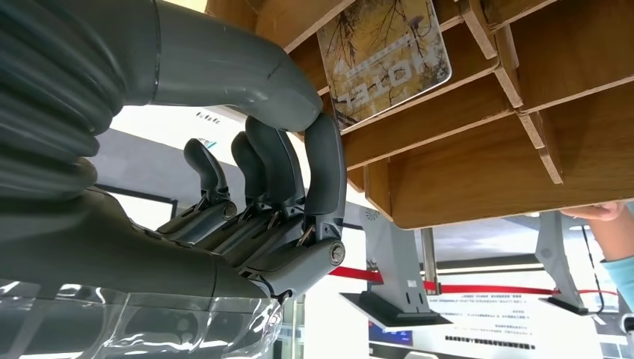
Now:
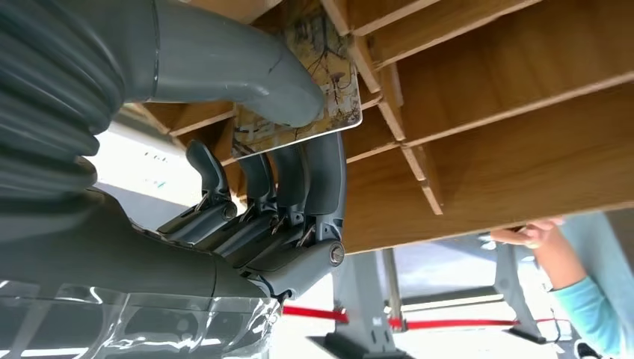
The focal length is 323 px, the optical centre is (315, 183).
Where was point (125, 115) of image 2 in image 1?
hidden
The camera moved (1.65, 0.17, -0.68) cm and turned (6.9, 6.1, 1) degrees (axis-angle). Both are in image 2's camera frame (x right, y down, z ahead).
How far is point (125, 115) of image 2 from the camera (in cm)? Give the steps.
In image 1: hidden, so can't triangulate
Depth ≈ 27.0 cm
